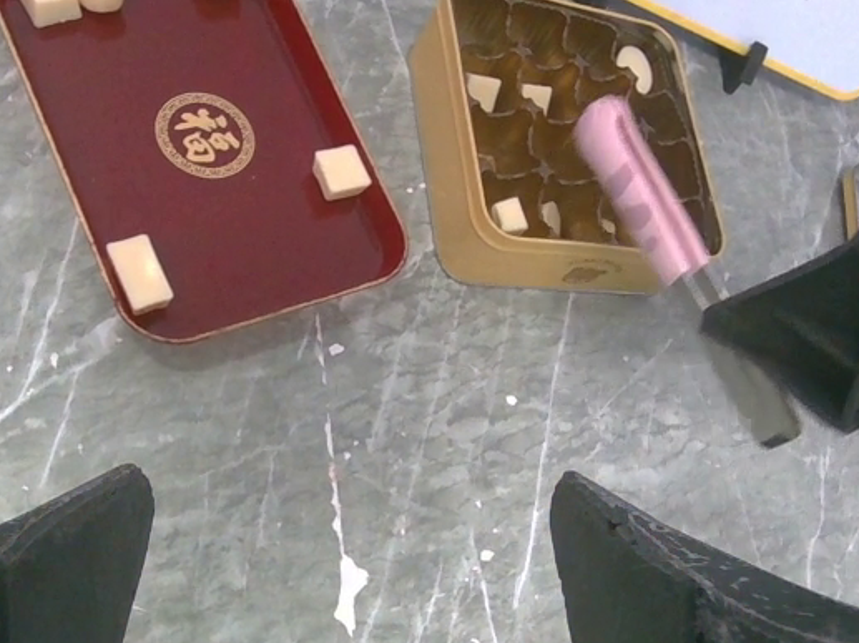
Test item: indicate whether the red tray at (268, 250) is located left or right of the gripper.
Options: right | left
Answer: left
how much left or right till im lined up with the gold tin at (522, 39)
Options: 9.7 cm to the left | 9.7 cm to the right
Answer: 9.7 cm to the right
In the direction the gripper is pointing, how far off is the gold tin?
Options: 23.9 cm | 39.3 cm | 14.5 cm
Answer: 39.3 cm
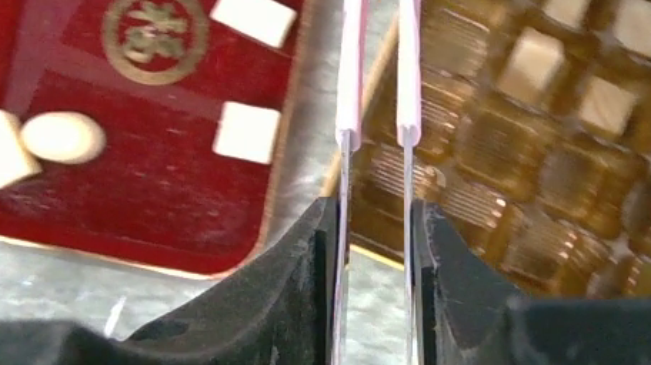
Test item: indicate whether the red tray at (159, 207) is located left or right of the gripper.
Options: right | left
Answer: left
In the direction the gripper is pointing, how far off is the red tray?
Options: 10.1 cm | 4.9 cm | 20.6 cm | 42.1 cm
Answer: 10.1 cm
